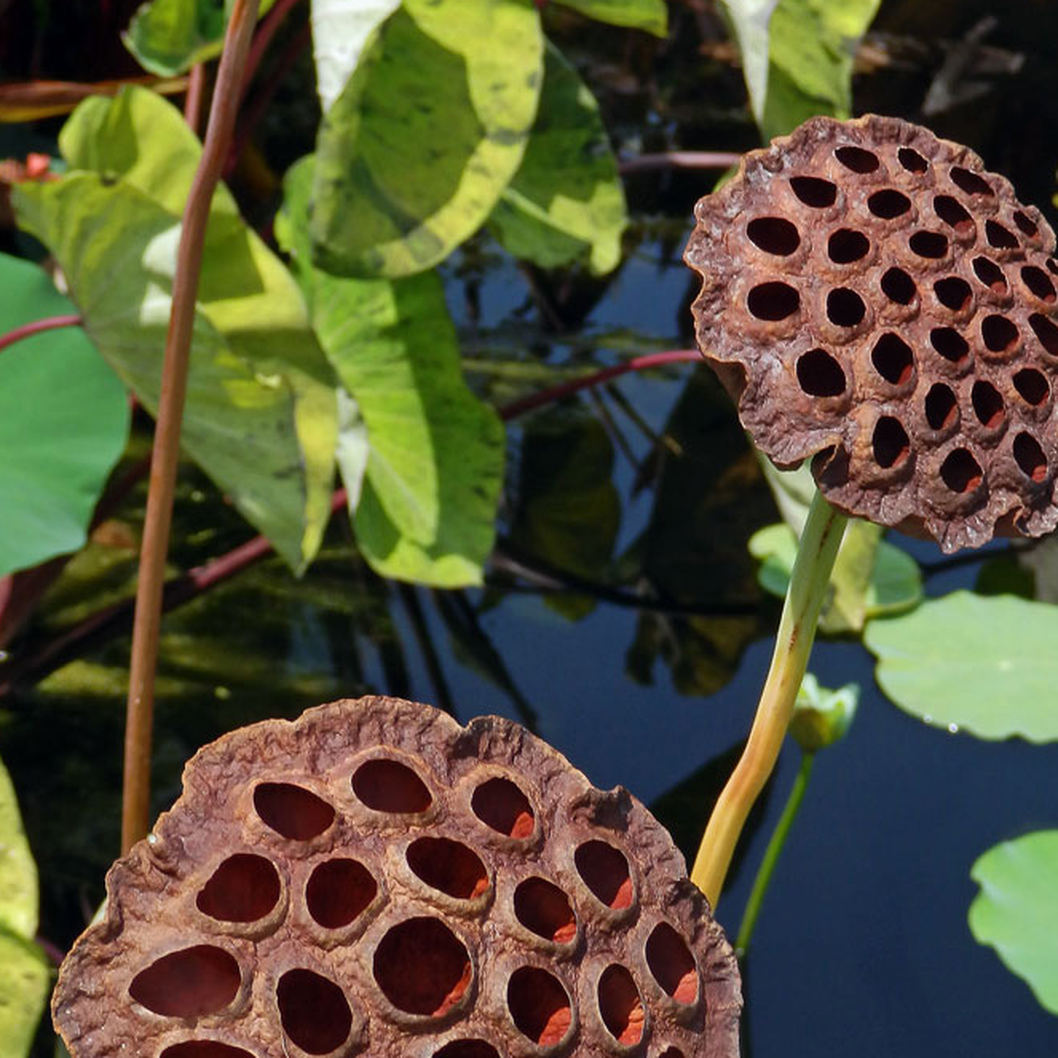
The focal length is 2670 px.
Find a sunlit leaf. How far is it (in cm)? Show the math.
Position in the image: (232, 318)
Opposite edges: (75, 115), (321, 536)
Apparent size = √((321 - 75)² + (536 - 115)²) = 488 px
Real size ≈ 13.8 cm
Depth = focal length · real size / apparent size = 2670 · 13.8 / 488 = 75.5 cm
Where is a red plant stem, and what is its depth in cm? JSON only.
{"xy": [161, 487], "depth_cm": 62.0}
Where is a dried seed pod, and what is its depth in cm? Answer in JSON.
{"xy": [417, 1018], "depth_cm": 37.6}
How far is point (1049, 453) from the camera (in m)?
0.45
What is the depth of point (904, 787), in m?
1.00
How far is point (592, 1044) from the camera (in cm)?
38.5
